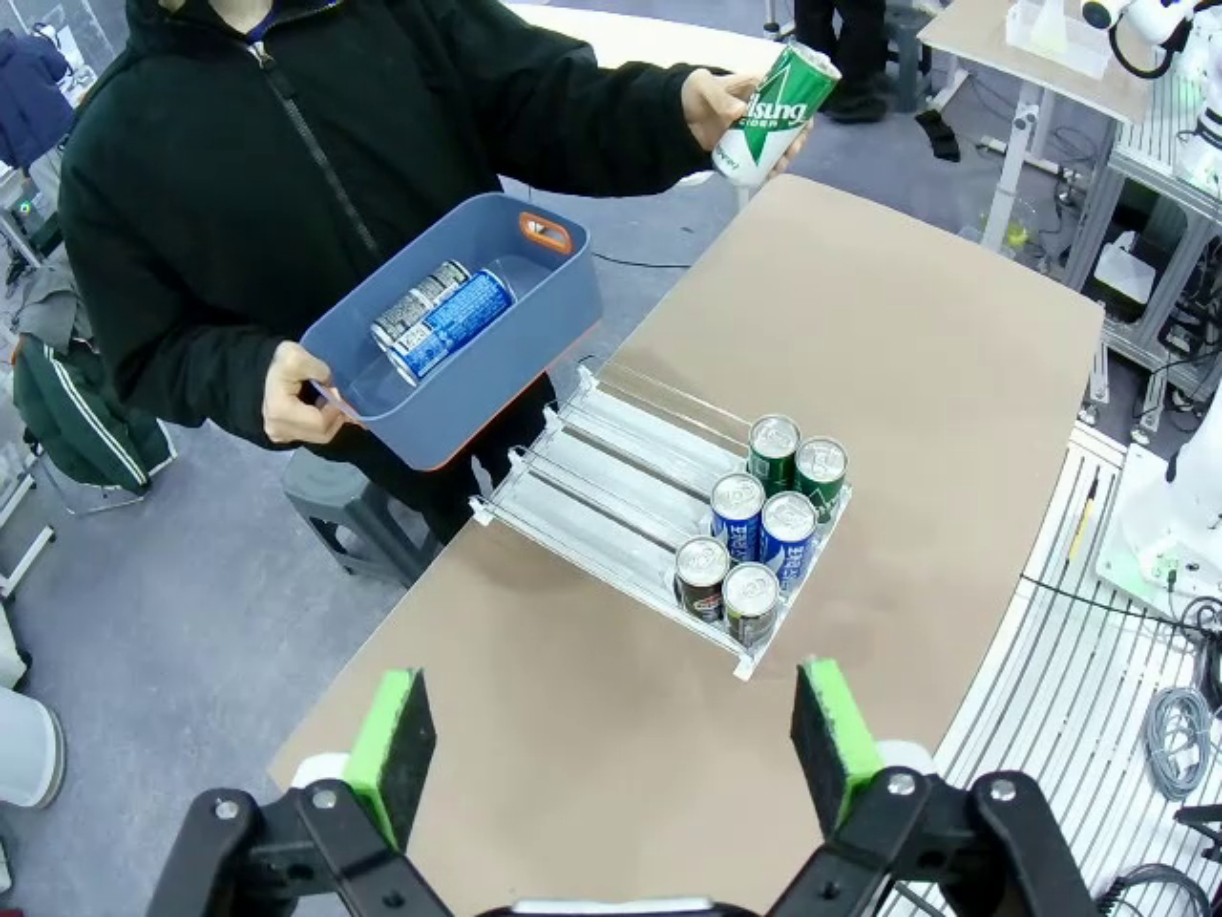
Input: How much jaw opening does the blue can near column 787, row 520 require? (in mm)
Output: My estimate is 51 mm.
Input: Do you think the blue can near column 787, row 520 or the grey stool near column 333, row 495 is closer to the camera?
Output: The blue can is closest.
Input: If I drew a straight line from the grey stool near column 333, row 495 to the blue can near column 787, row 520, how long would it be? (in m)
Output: The distance is about 1.166 m.
